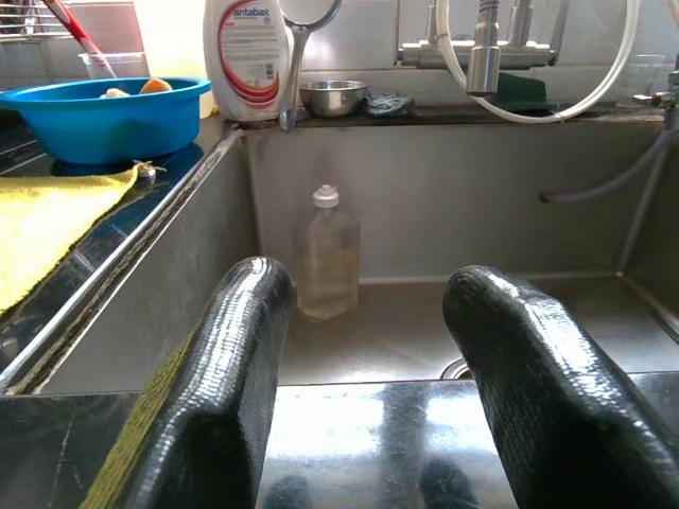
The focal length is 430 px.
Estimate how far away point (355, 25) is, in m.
0.506
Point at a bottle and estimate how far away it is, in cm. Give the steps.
Pixel: (326, 256)
Endpoints: (299, 252), (359, 252)
Apparent span = 359 - 299 = 60 px
Real span ~ 7.7 cm
Distance from the camera = focal length * real span / apparent span = 430 * 7.7 / 60 = 55.2 cm
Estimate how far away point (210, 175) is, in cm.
36.4
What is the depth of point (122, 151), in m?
0.345
